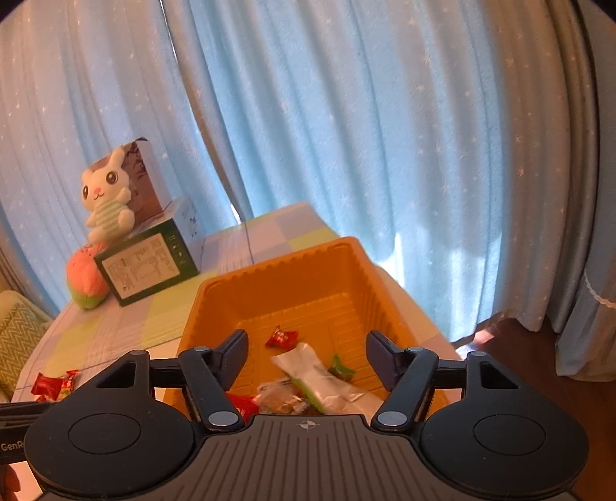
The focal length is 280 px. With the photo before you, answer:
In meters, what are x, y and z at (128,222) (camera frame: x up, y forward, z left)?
(0.087, 0.492, 0.354)

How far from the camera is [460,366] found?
0.08 metres

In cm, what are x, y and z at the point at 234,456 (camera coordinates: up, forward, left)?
(-3.6, 4.5, 1.4)

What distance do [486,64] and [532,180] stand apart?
430 mm

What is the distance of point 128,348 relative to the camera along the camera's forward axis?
0.40 metres

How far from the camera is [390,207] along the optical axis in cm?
81.9

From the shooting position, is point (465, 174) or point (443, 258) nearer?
point (465, 174)

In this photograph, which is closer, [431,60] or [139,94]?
[431,60]

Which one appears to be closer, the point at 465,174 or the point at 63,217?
the point at 465,174

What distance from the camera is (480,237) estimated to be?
0.79 m

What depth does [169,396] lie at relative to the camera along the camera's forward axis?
7.47 inches

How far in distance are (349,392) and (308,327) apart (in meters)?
0.14

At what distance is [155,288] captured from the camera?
21.14 inches

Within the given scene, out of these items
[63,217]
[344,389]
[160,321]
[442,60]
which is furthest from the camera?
[63,217]

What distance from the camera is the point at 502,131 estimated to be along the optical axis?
0.64 metres

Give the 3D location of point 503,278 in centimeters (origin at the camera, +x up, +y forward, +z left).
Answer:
(-4.5, 94.2, -77.1)

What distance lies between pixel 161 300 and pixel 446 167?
2.574 ft

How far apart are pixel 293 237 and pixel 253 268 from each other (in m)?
0.22

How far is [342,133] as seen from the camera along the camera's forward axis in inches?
27.82

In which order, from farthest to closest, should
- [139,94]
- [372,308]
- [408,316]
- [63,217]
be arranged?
[63,217]
[139,94]
[408,316]
[372,308]

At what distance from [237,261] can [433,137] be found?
0.61 metres

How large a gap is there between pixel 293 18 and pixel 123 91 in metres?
0.55

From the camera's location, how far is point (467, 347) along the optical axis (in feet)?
3.42
